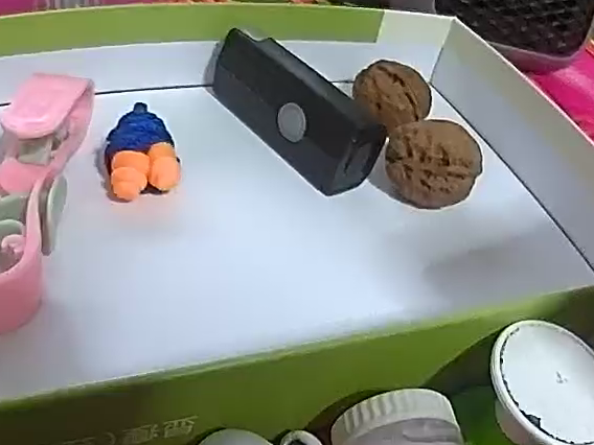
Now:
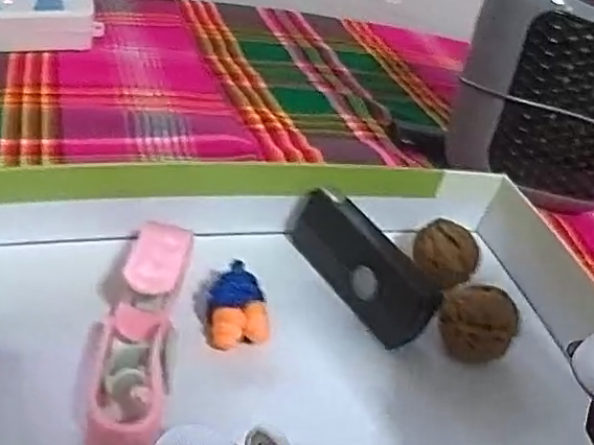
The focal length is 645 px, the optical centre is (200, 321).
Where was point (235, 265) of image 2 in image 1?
[137, 107]
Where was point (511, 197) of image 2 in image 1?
[465, 39]
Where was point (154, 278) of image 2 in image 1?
[36, 122]
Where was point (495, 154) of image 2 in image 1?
[443, 2]
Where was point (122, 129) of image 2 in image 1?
[31, 6]
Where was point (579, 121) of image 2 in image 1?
out of view
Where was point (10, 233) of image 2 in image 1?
out of view
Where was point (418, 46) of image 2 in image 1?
out of view
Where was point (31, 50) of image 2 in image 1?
out of view
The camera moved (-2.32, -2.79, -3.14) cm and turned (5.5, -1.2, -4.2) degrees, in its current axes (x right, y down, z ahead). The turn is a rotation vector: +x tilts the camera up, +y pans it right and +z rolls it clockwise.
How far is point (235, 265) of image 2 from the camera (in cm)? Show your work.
Match in image 1: (137, 107)
Lens distortion: too large to triangulate
Depth ≈ 22.2 cm
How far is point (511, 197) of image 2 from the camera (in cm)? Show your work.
Match in image 1: (465, 39)
Lens distortion: too large to triangulate
Depth ≈ 27.0 cm
